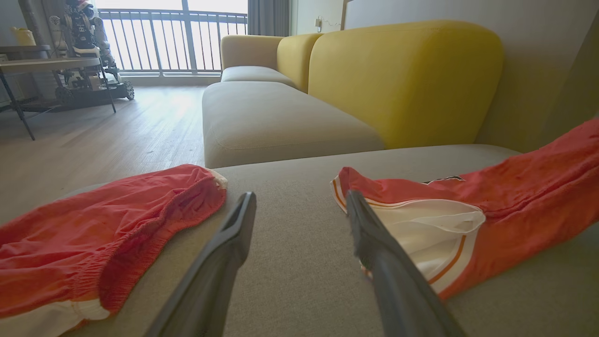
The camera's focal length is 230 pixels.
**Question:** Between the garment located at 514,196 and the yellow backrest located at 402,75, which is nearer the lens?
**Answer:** The garment.

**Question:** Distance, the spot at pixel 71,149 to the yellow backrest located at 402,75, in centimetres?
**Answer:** 183.2 cm.

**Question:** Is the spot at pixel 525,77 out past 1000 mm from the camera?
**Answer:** No.

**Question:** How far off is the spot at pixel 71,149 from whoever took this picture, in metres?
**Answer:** 1.333 m.

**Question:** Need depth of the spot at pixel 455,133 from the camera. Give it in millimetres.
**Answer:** 743 mm.

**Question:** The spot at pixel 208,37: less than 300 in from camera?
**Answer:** Yes.

